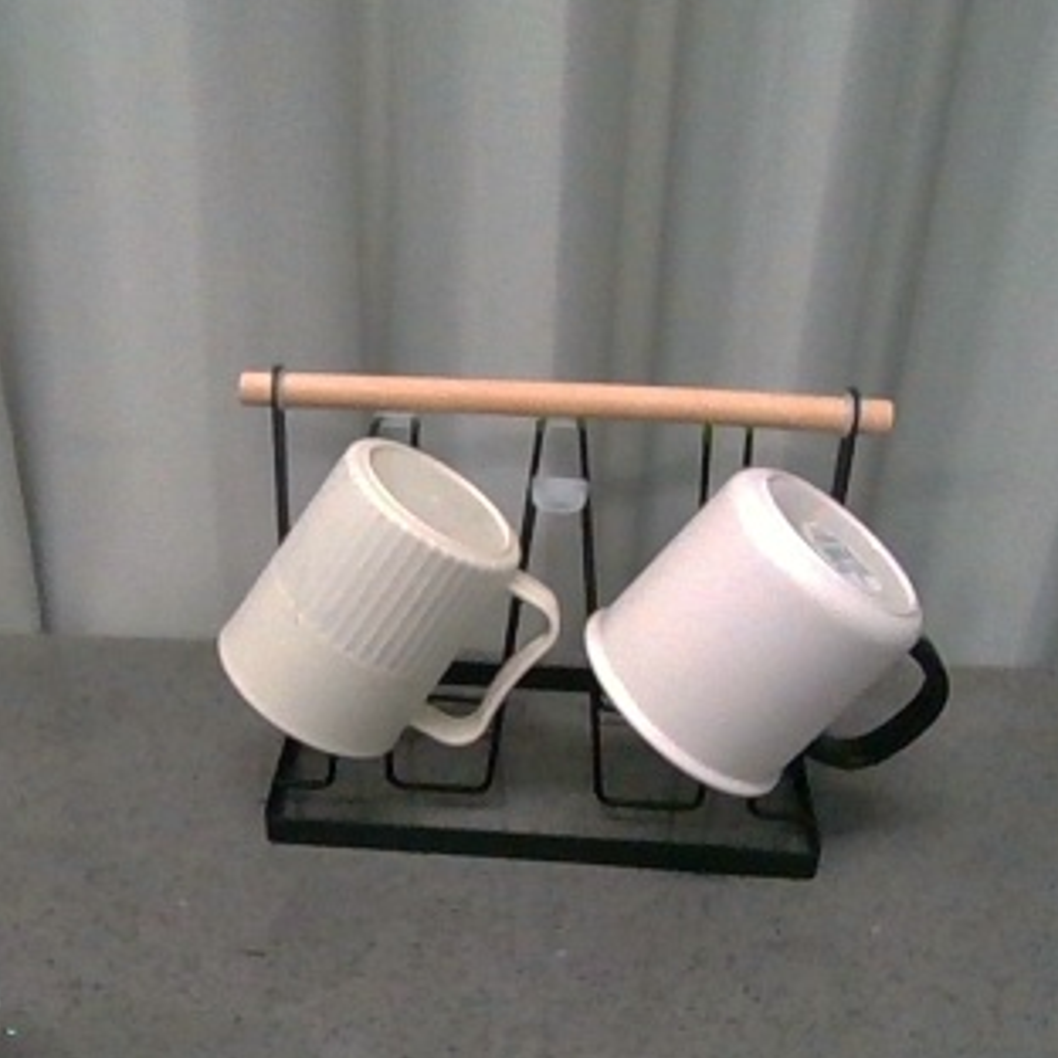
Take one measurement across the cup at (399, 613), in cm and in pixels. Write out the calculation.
Real size ≈ 11.3 cm
Edge pixels: (306, 744), (483, 499)
Size in pixels = √((483 − 306)² + (744 − 499)²) = 302 px
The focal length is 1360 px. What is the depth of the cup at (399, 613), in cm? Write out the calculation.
Distance = focal length × real size ÷ size in pixels = 1360 × 11.3 ÷ 302 = 50.9 cm
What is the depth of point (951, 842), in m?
0.56
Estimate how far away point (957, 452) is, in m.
0.66
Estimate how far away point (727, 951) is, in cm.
50.3
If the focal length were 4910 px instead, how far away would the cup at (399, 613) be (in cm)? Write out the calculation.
Distance = focal length × real size ÷ size in pixels = 4910 × 11.3 ÷ 302 = 183.7 cm
